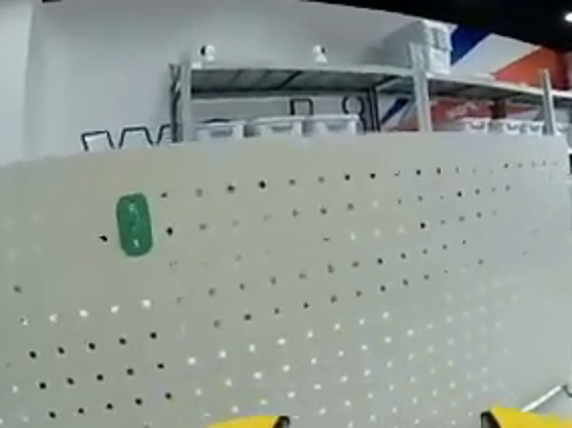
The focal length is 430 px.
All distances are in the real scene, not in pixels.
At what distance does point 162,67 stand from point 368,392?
2.69m

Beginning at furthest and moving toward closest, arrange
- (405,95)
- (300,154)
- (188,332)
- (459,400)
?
(405,95) → (459,400) → (300,154) → (188,332)

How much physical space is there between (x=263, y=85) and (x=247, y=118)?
278 mm

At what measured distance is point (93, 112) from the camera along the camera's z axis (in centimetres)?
249.0

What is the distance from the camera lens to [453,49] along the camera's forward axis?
3.53 metres

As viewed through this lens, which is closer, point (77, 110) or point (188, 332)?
point (188, 332)

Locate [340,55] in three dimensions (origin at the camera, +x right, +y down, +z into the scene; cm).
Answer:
(38.3, -121.4, 310.0)

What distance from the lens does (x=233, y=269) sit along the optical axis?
33.3 cm

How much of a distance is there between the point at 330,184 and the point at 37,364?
286 millimetres

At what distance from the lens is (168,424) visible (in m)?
0.31

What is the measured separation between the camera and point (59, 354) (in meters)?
0.29

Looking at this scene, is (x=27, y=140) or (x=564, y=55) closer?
(x=27, y=140)

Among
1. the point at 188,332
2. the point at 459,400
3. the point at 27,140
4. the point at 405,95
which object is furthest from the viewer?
the point at 405,95

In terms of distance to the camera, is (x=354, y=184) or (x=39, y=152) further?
(x=39, y=152)

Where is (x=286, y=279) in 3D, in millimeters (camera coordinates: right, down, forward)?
(-1, 53, 348)

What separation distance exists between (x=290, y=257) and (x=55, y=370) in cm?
21.6

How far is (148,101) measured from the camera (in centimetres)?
261.5

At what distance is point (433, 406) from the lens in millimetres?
403

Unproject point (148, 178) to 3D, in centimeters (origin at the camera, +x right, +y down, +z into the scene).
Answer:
(-10.4, -2.6, 31.1)

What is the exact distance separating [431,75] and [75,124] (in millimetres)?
2389

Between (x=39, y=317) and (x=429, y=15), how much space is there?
3934 millimetres

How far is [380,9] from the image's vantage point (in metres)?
3.24

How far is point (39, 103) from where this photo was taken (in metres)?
2.36
